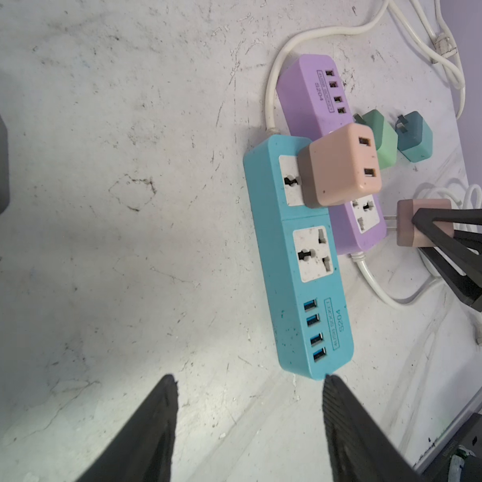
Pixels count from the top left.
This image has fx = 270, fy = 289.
**Work out how far the mint-green cube-shaped plastic plug at 385,136 is from the camera's viewpoint. I need it in centimeters.**
About 28.0 cm from the camera.

**Not the length, the width: how wide is the blue power strip at 294,235? I need it in centimeters.**
Looks like 5.6 cm.

**need distance the blue power strip at 294,235 to the mint-green cube-shaped plastic plug at 385,136
I need it in centimeters.**
Somewhere around 17.4 cm.

